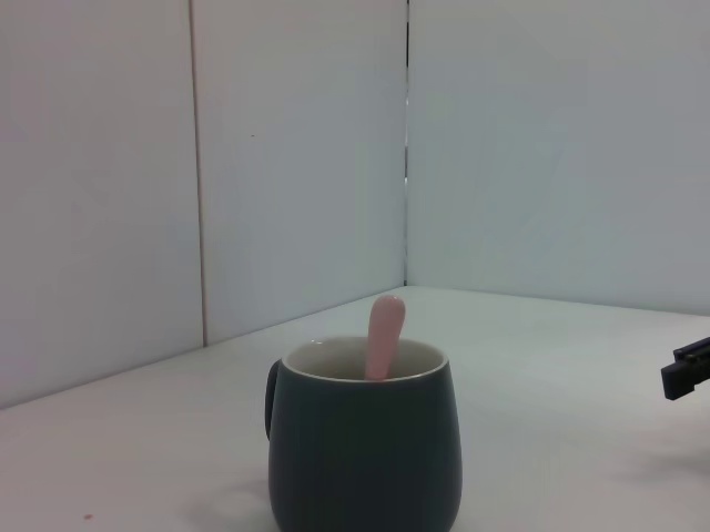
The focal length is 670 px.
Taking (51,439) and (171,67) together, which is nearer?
(51,439)

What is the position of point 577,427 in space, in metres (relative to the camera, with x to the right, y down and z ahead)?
(0.155, 0.107, 0.459)

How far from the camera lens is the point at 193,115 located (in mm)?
623

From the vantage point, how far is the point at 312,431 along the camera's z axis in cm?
29.2

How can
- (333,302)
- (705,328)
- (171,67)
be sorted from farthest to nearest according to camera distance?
(333,302), (705,328), (171,67)

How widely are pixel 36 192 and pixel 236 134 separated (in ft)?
0.709

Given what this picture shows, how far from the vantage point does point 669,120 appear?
2.503ft

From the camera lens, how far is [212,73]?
636mm

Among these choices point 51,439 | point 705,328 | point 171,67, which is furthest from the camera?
point 705,328

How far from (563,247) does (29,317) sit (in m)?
0.613

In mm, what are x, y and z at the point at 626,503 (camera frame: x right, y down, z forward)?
(146, 123, 357)

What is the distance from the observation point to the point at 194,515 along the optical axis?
1.159ft

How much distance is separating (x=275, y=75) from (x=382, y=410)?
19.92 inches

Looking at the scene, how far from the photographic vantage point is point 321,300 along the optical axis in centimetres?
81.7

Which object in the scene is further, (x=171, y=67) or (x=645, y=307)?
(x=645, y=307)

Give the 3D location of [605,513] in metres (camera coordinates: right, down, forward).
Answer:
(0.131, 0.125, 0.347)

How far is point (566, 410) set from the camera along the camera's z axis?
49.0cm

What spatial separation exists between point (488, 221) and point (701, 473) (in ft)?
1.778

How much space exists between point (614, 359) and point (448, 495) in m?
0.361

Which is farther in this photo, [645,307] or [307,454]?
[645,307]

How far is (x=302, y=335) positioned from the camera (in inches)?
28.10

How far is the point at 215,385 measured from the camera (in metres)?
0.564

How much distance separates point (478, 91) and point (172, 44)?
1.409ft
